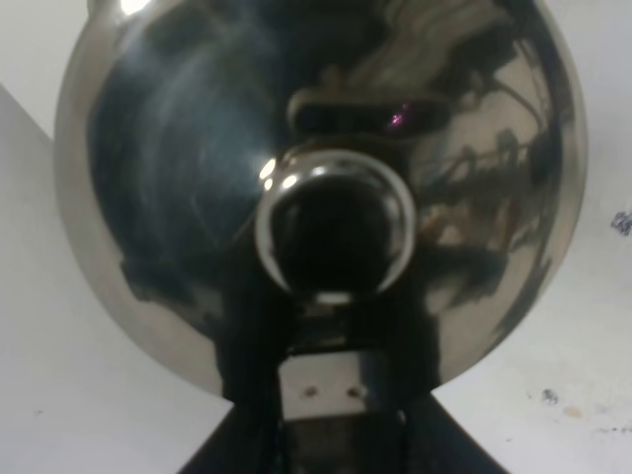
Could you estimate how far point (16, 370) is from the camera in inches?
16.03

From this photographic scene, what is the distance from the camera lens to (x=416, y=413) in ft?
0.322

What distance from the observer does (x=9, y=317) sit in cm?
40.1

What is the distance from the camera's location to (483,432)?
0.326 meters

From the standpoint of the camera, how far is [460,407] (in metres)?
0.326

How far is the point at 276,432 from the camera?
97mm

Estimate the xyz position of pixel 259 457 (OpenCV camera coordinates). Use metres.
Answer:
(-0.009, 0.031, 0.087)

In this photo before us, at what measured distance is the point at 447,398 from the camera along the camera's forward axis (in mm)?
328

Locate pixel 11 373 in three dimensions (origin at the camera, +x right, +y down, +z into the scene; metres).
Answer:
(-0.209, 0.091, 0.408)

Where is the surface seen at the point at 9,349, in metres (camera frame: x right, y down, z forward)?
(-0.208, 0.074, 0.404)

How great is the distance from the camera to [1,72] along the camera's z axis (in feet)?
1.322

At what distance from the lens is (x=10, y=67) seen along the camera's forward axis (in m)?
0.396
